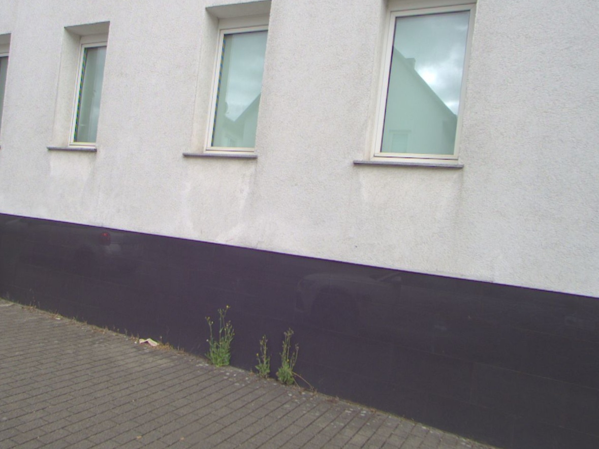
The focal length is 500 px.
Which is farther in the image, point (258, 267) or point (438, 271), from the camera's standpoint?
point (258, 267)

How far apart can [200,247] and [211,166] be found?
31.1 inches

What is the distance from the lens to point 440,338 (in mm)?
4032

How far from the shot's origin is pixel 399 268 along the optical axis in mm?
4211

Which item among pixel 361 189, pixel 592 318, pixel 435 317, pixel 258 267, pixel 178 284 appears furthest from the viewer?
pixel 178 284

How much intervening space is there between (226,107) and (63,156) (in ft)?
7.17

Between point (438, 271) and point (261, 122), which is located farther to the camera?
point (261, 122)

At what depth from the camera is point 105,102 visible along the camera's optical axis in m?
5.59

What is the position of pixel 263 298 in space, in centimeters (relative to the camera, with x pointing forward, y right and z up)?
(465, -34, -67)

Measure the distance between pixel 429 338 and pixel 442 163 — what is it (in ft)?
4.60

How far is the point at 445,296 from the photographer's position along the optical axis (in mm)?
4049

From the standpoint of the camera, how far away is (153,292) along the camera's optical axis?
5171 millimetres

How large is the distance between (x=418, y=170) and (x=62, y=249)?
4143 millimetres

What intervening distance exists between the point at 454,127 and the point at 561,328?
5.65 feet

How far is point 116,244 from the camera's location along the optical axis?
537 cm

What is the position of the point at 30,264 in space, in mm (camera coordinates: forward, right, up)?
(5920, -3364, -481)

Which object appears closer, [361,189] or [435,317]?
[435,317]

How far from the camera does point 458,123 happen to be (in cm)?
432

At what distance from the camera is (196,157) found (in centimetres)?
506

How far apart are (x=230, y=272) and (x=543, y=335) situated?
2603mm

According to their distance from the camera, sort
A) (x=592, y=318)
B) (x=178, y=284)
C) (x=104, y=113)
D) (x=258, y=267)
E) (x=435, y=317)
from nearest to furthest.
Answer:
1. (x=592, y=318)
2. (x=435, y=317)
3. (x=258, y=267)
4. (x=178, y=284)
5. (x=104, y=113)

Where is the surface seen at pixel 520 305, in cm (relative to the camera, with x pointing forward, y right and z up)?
(385, 158, -56)

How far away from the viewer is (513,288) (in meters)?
3.88
